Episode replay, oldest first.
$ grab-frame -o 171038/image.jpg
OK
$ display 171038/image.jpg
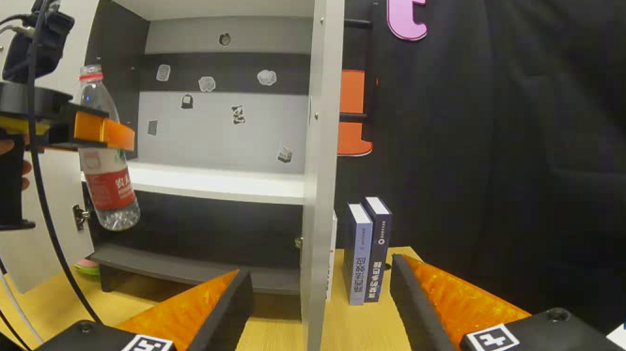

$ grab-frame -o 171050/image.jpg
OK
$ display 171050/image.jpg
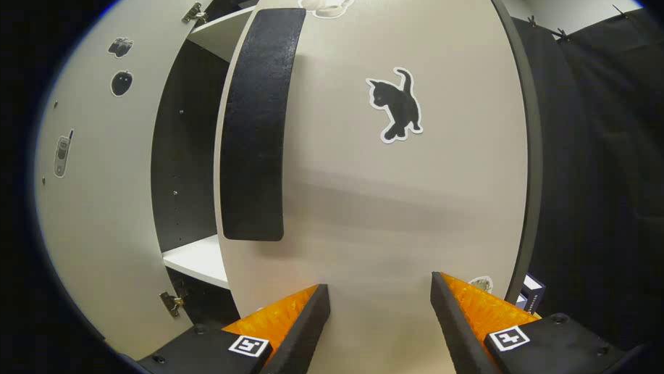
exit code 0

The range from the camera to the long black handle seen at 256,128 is 0.116 m.
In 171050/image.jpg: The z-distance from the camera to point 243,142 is 0.116 m.
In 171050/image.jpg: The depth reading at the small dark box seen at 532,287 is 0.250 m.
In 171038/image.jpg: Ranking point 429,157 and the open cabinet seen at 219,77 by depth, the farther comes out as point 429,157.
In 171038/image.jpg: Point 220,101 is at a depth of 0.724 m.
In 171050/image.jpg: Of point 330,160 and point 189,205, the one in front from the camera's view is point 330,160.
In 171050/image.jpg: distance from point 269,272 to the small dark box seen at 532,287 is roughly 0.417 m
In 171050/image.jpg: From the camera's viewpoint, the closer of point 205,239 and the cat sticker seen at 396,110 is the cat sticker seen at 396,110.
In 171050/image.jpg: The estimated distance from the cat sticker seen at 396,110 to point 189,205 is 0.403 m.
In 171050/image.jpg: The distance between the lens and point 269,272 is 0.149 m.
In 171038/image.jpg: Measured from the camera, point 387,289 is 0.721 m away.
